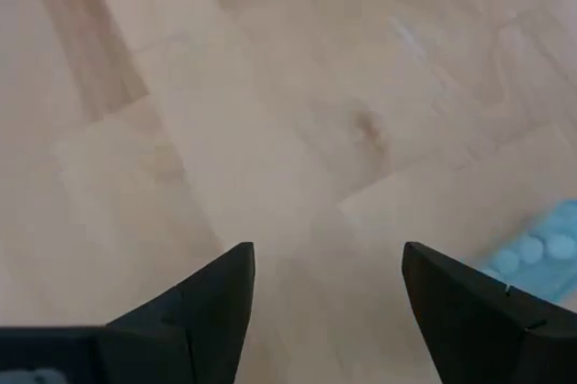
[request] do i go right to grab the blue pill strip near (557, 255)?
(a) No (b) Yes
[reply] (b)
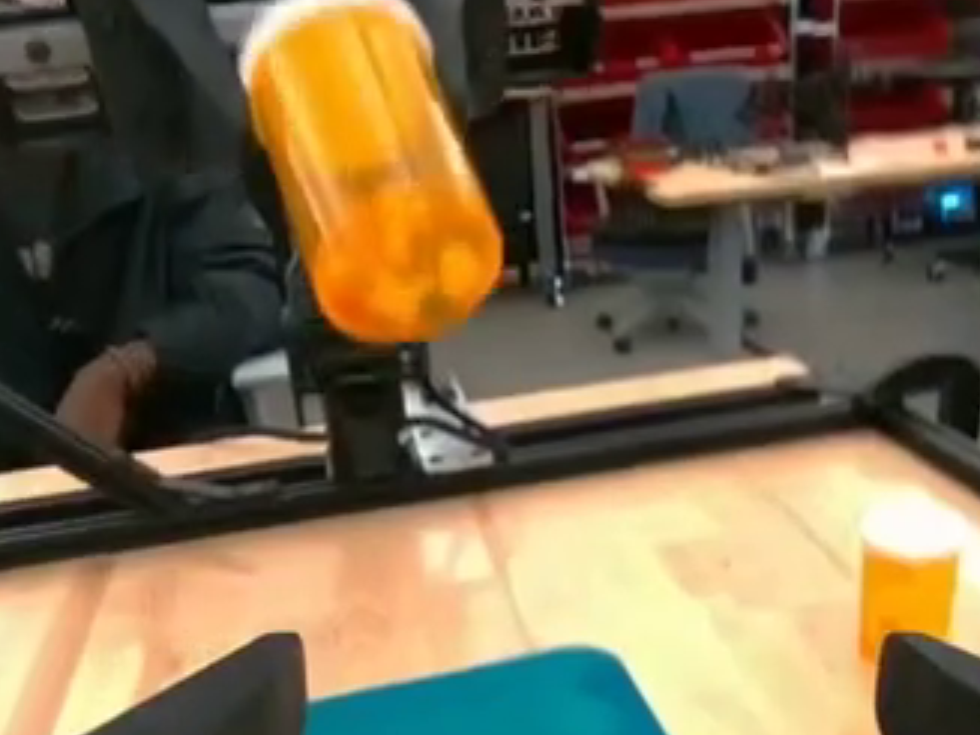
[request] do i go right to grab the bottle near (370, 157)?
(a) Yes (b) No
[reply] (b)
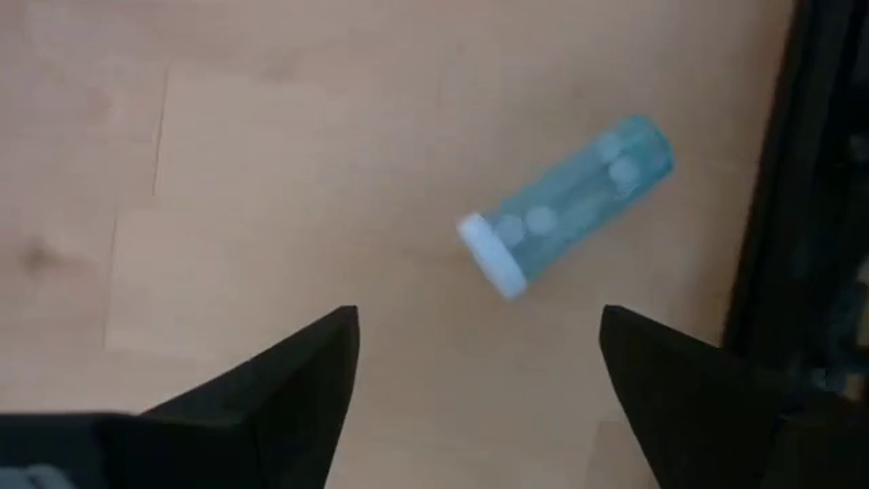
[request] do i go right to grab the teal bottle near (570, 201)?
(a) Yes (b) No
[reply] (a)
